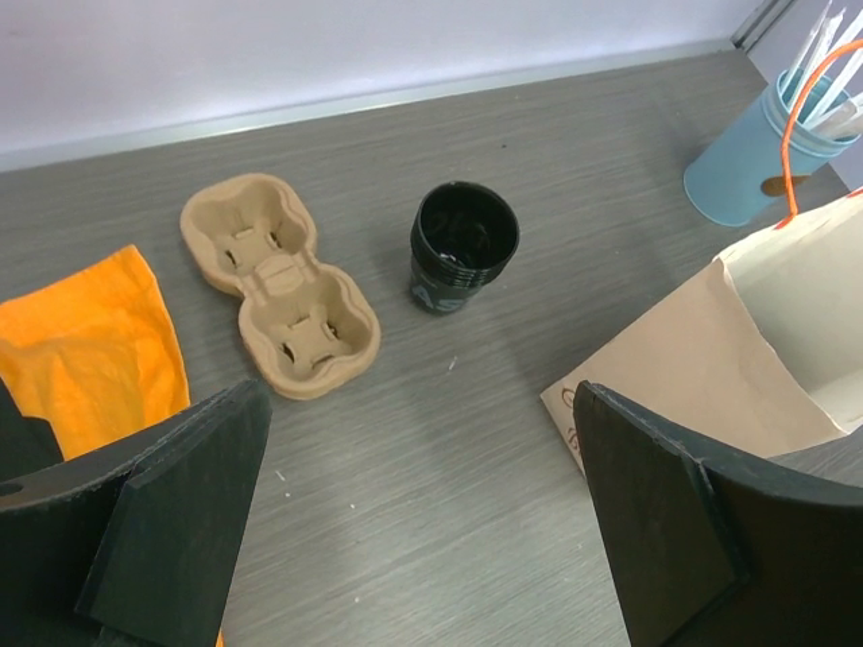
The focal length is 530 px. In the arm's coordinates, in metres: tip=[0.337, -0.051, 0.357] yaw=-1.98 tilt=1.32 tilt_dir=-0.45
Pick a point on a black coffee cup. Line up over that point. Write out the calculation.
Black coffee cup: pixel (465, 228)
Going straight down, the gripper lands at: (351, 515)
Offset right in the picture ≈ 0.087 m
Offset up in the picture ≈ 0.250 m
Picture right, in the arm's axes = (cos(yaw), sin(yaw)) = (cos(-1.98), sin(-1.98)) = (-0.398, -0.917)
Picture up, in the arm's axes = (-sin(yaw), cos(yaw)) = (0.917, -0.398)
Move = offset right * picture right + offset up * picture up = 0.087 * (-0.398, -0.917) + 0.250 * (0.917, -0.398) = (0.195, -0.179) m
New position = tip + move = (0.337, -0.051) + (0.195, -0.179) = (0.532, -0.230) m
Distance to move = sqrt(0.195^2 + (-0.179)^2) = 0.265 m
Lined up before the move (within 0.02 m)? 0.265 >= 0.02, so no
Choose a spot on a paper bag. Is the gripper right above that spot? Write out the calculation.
Paper bag: pixel (747, 356)
Going straight down, the gripper lands at: (351, 515)
Offset right in the picture ≈ 0.202 m
Offset up in the picture ≈ 0.062 m
Picture right, in the arm's axes = (cos(yaw), sin(yaw)) = (cos(-1.98), sin(-1.98)) = (-0.398, -0.917)
Picture up, in the arm's axes = (-sin(yaw), cos(yaw)) = (0.917, -0.398)
Move = offset right * picture right + offset up * picture up = 0.202 * (-0.398, -0.917) + 0.062 * (0.917, -0.398) = (-0.024, -0.210) m
New position = tip + move = (0.337, -0.051) + (-0.024, -0.210) = (0.313, -0.261) m
Distance to move = sqrt((-0.024)^2 + (-0.210)^2) = 0.211 m
Lined up (within 0.02 m)? 0.211 >= 0.02, so no
